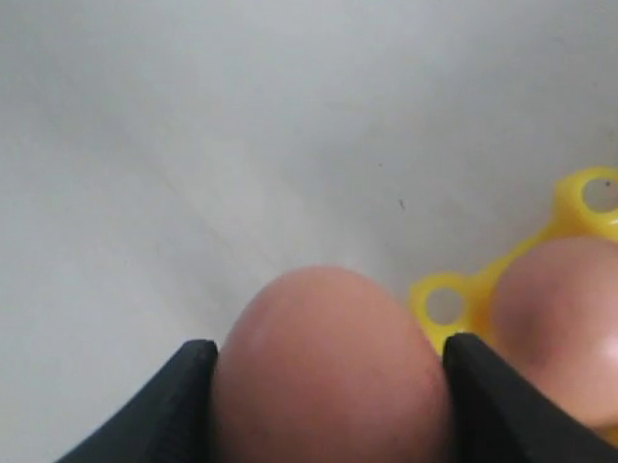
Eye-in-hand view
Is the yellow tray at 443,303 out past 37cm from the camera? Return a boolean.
False
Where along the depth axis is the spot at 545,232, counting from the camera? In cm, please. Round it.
16cm.
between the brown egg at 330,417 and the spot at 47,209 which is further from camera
The spot at 47,209.
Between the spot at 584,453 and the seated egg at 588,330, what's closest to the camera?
The spot at 584,453.
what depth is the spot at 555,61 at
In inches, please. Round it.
9in.
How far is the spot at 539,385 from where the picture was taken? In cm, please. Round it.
13cm.
